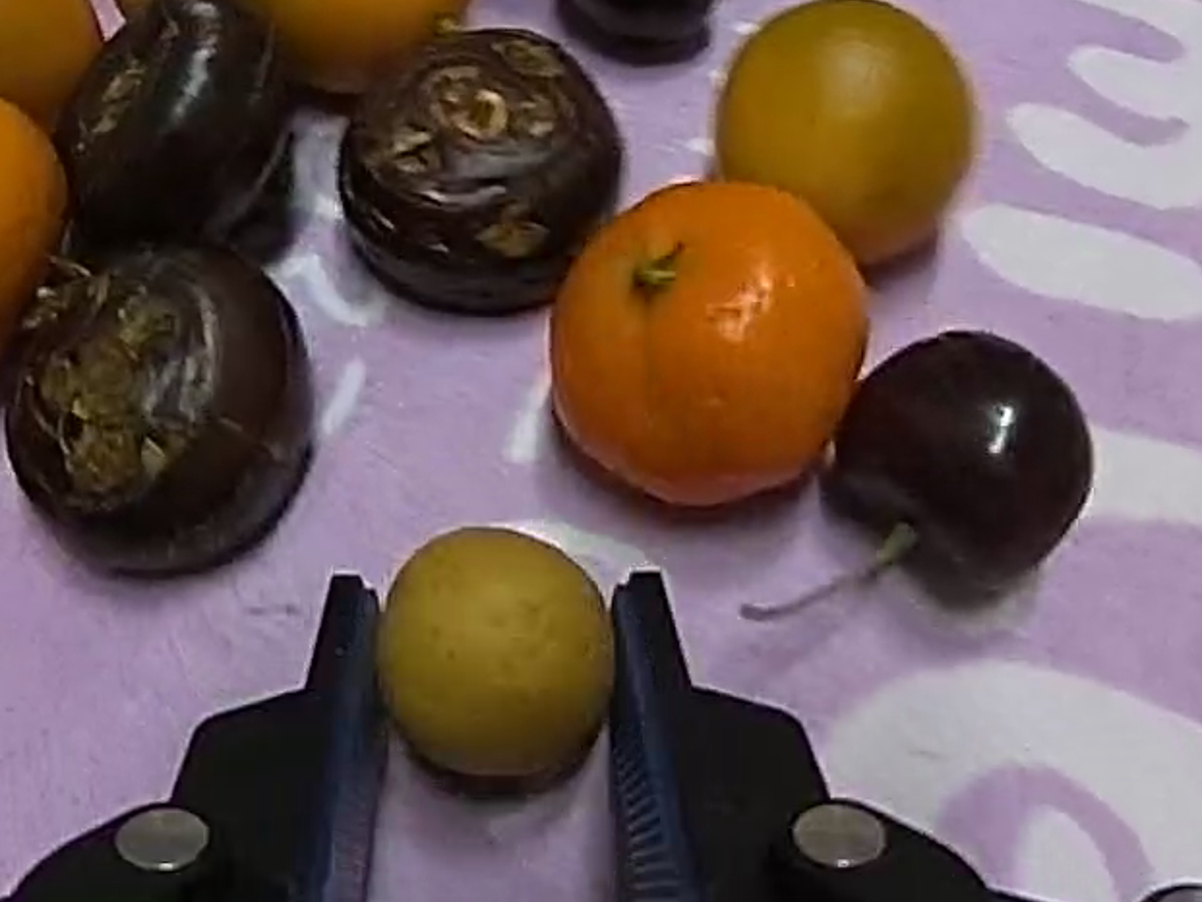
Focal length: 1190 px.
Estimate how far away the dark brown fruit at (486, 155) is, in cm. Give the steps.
True span ≈ 4.1 cm
Opposite edges: (395, 289), (560, 48)
Span in pixels = sqrt((560 - 395)^2 + (289 - 48)^2) = 292 px
Depth = focal length * true span / span in pixels = 1190 * 4.1 / 292 = 16.7 cm
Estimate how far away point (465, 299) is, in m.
0.159
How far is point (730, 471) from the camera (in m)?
0.128
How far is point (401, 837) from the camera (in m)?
0.122
